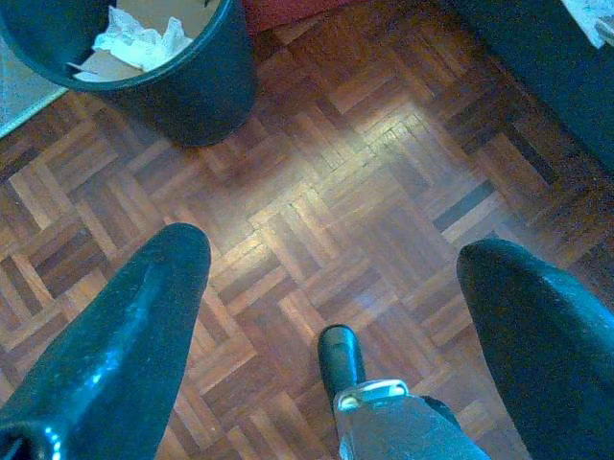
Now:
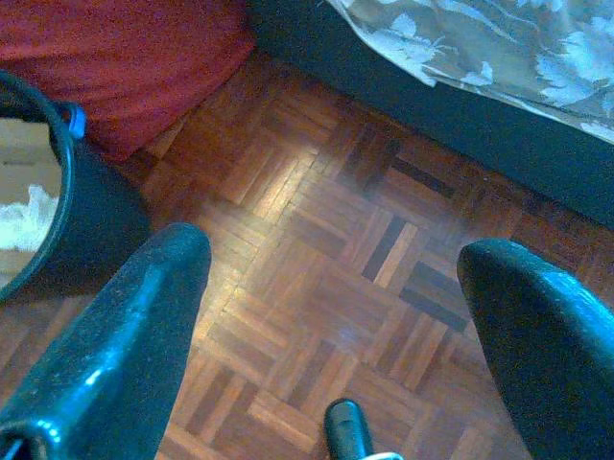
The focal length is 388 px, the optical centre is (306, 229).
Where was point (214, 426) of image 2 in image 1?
[244, 303]
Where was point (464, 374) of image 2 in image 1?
hidden
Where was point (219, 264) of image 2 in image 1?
[302, 163]
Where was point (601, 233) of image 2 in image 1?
out of view
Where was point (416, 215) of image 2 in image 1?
[509, 187]
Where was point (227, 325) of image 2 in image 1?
[289, 219]
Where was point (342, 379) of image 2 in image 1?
[375, 310]
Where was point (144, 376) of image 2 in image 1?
on the gripper
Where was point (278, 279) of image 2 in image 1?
[352, 196]
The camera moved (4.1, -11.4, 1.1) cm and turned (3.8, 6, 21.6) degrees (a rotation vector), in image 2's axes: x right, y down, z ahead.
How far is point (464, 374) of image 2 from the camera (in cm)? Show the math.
In image 1: hidden, so can't triangulate
Estimated depth: about 64.4 cm
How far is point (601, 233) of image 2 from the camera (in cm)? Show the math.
In image 1: out of view, so can't triangulate
Estimated depth: about 67.0 cm
